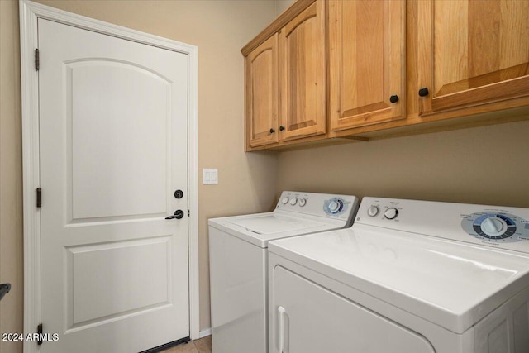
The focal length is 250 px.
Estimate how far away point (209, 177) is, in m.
1.932
